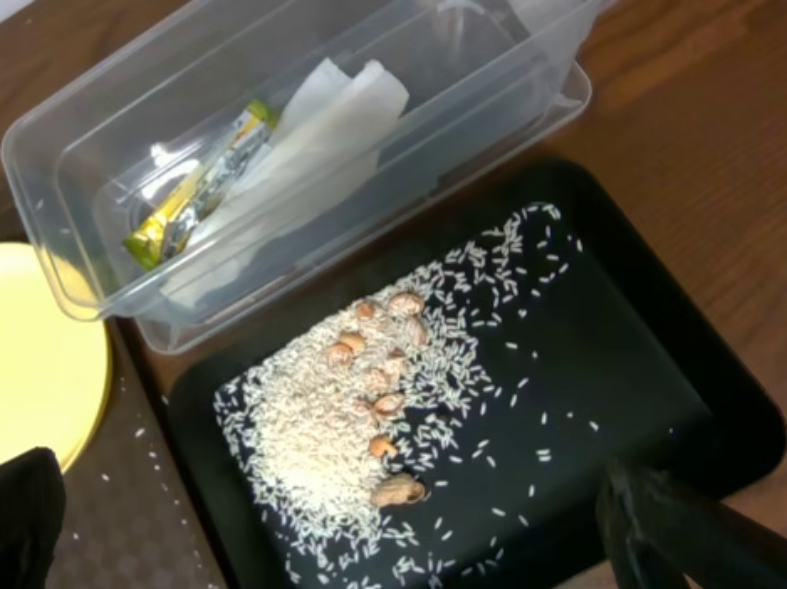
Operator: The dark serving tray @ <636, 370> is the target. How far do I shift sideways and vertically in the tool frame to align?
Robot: Right by 6.7 inches and down by 3.4 inches.
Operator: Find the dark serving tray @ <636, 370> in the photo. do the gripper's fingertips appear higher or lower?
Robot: Lower.
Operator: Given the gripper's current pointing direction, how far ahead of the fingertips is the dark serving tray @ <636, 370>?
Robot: Roughly 7.3 inches.
